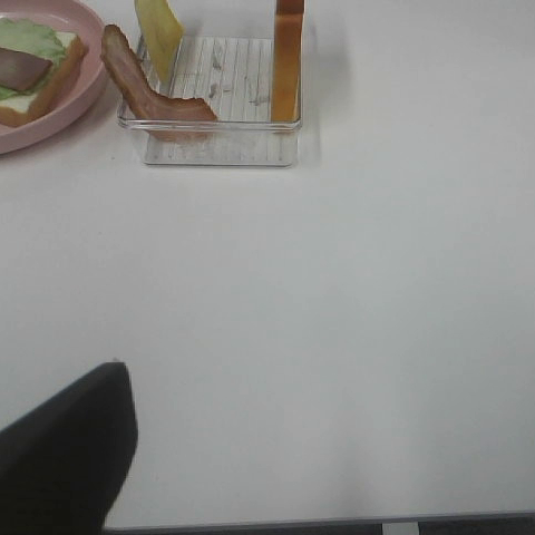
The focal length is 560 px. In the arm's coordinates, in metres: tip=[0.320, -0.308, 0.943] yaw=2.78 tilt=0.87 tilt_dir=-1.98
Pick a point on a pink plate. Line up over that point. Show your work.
Pink plate: at (61, 116)
Going straight down, the gripper lands at: (305, 493)
Error right in the image ≈ -0.193 m
Error up in the image ≈ 0.266 m
Image right, in the arm's axes = (cos(yaw), sin(yaw)) = (cos(2.78), sin(2.78)) = (-0.935, 0.354)
Image up, in the arm's axes = (-sin(yaw), cos(yaw)) = (-0.354, -0.935)
Move = error right × image right + error up × image up = -0.193 × (-0.935, 0.354) + 0.266 × (-0.354, -0.935) = (0.086, -0.317) m
Goal = tip + move = (0.320, -0.308) + (0.086, -0.317) = (0.406, -0.625) m
Length of the move = √(0.086² + (-0.317)²) = 0.328 m
Lined up before the move (within 0.02 m)? 0.328 ≥ 0.02, so no
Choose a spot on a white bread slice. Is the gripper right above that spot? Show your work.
White bread slice: at (19, 110)
Going straight down, the gripper lands at: (305, 493)
Error right in the image ≈ -0.226 m
Error up in the image ≈ 0.272 m
Image right, in the arm's axes = (cos(yaw), sin(yaw)) = (cos(2.78), sin(2.78)) = (-0.935, 0.354)
Image up, in the arm's axes = (-sin(yaw), cos(yaw)) = (-0.354, -0.935)
Move = error right × image right + error up × image up = -0.226 × (-0.935, 0.354) + 0.272 × (-0.354, -0.935) = (0.115, -0.334) m
Goal = tip + move = (0.320, -0.308) + (0.115, -0.334) = (0.435, -0.642) m
Length of the move = √(0.115² + (-0.334)²) = 0.353 m
Lined up (within 0.02 m)? 0.353 ≥ 0.02, so no
